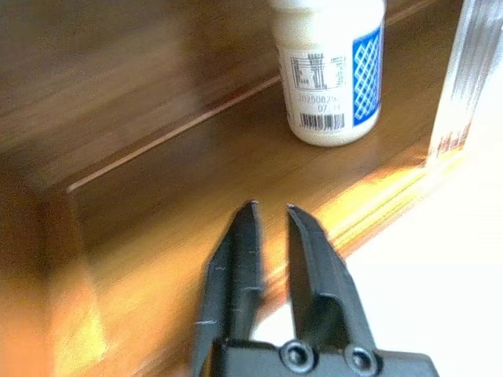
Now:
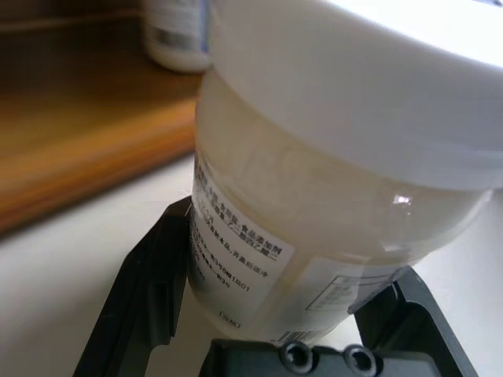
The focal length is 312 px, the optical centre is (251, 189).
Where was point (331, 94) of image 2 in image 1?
out of view
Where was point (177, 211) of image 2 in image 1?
on the gripper
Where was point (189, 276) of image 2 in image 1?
on the gripper
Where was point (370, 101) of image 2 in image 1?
out of view
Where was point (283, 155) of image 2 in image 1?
out of view
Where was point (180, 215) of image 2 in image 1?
on the gripper
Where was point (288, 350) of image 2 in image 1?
on the gripper
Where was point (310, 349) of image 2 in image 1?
on the gripper
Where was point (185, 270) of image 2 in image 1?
on the gripper
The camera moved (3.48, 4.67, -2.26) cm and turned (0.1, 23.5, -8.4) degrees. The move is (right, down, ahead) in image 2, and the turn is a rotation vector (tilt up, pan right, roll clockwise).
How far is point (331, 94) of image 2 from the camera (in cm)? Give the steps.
Match in image 1: out of view, so can't triangulate
Estimated depth: about 4.6 cm
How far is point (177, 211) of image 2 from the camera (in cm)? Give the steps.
Match in image 1: it moves with the camera, so can't triangulate
Estimated depth: about 8.4 cm
